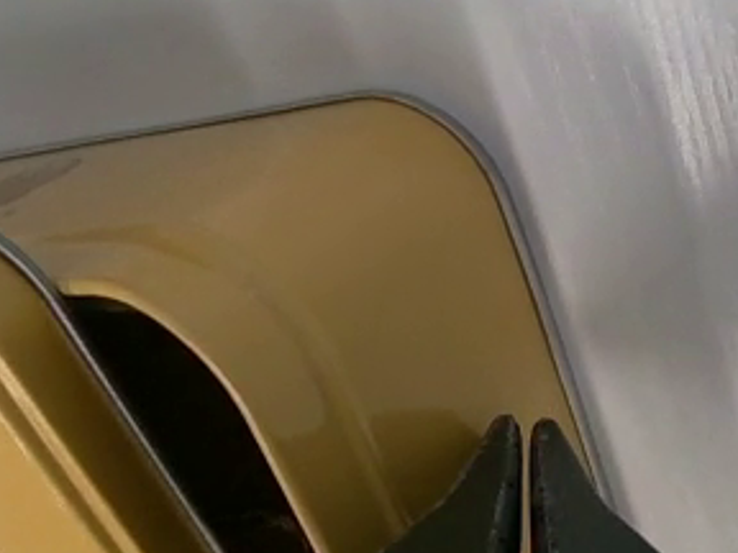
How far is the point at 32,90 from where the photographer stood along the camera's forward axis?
0.219 m

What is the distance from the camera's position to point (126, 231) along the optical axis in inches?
5.16

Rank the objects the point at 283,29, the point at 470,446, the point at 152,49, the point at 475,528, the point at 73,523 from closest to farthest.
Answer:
the point at 475,528
the point at 73,523
the point at 470,446
the point at 283,29
the point at 152,49

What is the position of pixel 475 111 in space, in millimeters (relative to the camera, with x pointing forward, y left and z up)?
(151, -16, 25)

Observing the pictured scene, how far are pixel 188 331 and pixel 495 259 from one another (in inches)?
2.18

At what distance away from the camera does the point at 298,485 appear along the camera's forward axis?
0.119 meters

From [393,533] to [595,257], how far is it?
0.174ft

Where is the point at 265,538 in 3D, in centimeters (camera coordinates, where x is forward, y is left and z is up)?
(13.2, 1.3, -3.4)

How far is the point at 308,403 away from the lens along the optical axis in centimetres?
12.2

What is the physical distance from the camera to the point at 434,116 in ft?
0.511

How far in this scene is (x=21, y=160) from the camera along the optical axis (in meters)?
0.225

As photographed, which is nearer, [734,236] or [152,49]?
[734,236]

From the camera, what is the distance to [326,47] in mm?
163

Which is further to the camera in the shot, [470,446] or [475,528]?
[470,446]

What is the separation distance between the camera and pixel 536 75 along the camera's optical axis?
14.1 cm

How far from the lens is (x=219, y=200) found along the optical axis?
0.450 ft

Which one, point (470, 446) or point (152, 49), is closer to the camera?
point (470, 446)

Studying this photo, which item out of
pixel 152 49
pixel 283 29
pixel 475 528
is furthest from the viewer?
pixel 152 49

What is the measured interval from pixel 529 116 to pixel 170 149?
63mm

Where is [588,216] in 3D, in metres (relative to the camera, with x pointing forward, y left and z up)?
(0.148, -0.033, 0.009)

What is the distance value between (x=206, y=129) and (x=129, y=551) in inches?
3.40

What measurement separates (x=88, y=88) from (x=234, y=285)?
0.323ft

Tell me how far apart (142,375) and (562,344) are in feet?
0.226
